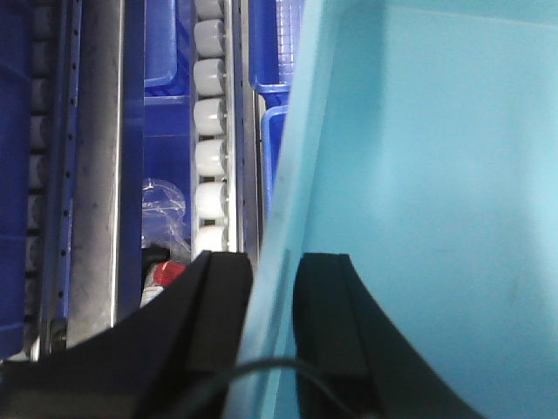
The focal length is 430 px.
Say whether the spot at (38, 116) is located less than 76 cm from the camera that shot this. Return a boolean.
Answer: true
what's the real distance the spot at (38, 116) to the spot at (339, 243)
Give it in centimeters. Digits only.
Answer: 29.2
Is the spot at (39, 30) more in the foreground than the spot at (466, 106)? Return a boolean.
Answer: false
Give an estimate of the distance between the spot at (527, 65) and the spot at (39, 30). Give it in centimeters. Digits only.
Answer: 37.1
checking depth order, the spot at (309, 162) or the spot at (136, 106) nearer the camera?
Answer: spot at (309, 162)
